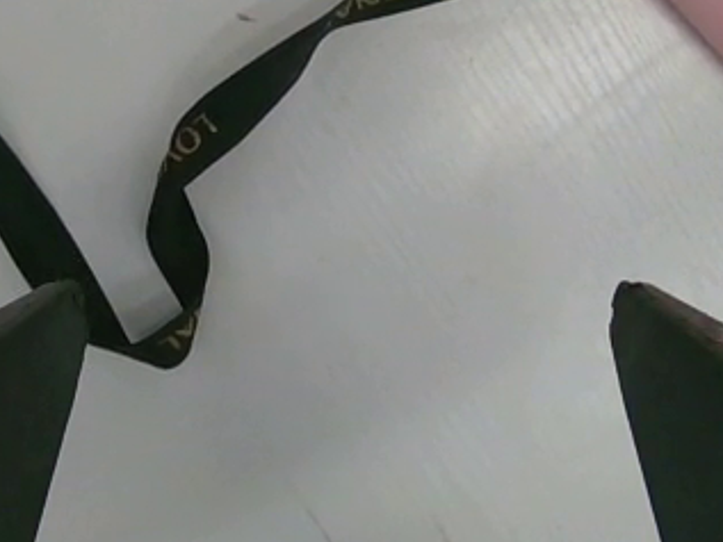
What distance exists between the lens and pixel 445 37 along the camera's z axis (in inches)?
13.09

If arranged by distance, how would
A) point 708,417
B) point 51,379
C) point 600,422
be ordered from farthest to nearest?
point 600,422
point 51,379
point 708,417

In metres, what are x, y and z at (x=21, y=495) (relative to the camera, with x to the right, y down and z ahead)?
(-0.047, 0.031, 0.125)

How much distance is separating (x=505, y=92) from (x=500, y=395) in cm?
11.7

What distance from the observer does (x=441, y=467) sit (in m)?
0.36

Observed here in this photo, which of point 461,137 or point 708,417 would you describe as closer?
point 708,417

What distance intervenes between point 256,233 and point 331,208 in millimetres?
31

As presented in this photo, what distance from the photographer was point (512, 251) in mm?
344

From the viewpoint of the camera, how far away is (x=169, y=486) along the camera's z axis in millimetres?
369

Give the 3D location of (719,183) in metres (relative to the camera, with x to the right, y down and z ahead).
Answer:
(0.135, -0.033, 0.335)

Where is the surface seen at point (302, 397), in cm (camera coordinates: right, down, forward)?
(-2.4, 4.9, 35.8)

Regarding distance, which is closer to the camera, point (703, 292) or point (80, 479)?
point (703, 292)

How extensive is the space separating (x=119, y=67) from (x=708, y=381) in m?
0.28

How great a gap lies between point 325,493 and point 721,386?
27.5 centimetres

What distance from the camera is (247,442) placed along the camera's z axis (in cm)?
36.3

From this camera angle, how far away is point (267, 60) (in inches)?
12.87

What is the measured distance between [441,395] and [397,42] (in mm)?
137

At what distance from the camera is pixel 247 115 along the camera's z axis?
13.02 inches

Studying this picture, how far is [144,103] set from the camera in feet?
1.13

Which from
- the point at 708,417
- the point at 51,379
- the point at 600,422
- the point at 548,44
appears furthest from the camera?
the point at 600,422

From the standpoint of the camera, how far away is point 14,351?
12.0 cm

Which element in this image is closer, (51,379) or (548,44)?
(51,379)
